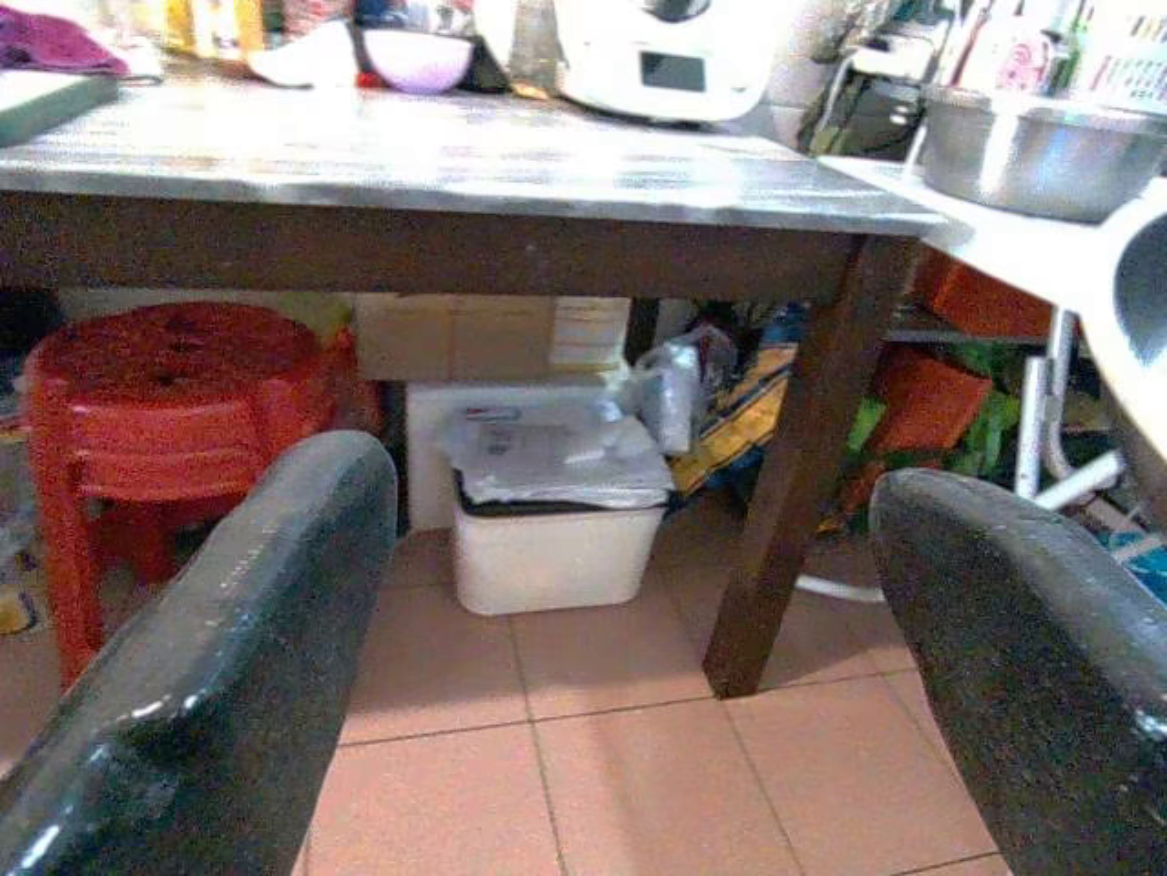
Input: Would turning the camera right swing it away from or toward the red stool at pixel 159,409?
(A) away from
(B) toward
Output: (A)
Input: Suppose the robot is aiming for the red stool at pixel 159,409 but is positioned above the desk leg at pixel 845,333 by mistake. To fix this, should it move right or left?
(A) left
(B) right
Output: (A)
Input: Scanning the photo from its left edge to its right, does the centre come before or after the desk leg at pixel 845,333?
(A) before
(B) after
Output: (A)
